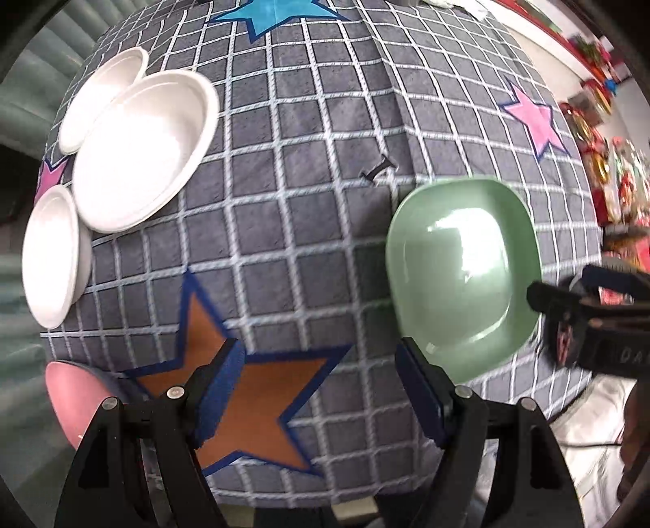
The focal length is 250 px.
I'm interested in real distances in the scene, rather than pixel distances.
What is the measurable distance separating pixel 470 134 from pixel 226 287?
31.3 cm

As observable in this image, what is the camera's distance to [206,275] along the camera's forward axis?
8.31 inches

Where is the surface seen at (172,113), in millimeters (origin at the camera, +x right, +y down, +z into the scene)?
(-164, -178, 196)

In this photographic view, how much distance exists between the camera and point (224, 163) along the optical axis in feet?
0.695

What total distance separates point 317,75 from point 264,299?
249 mm

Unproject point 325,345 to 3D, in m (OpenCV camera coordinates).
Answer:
(0.004, 0.063, 0.214)

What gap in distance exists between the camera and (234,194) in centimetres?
21.2

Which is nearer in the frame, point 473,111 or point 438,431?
point 438,431

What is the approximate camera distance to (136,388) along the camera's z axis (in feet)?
0.663

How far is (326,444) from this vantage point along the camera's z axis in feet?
0.696

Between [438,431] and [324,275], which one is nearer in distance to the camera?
[438,431]

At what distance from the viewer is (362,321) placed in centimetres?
21.6

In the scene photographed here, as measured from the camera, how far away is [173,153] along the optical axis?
0.200 metres

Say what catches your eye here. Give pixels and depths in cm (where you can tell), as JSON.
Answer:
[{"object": "grey checked tablecloth", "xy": [308, 169], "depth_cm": 21.4}, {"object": "green squarish bowl", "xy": [462, 277], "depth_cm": 21.7}, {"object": "pink bowl", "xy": [73, 398]}]

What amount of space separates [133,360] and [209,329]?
115mm

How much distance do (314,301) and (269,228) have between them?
76 mm

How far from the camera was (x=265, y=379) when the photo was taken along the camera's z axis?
207 millimetres

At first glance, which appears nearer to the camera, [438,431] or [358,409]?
[438,431]
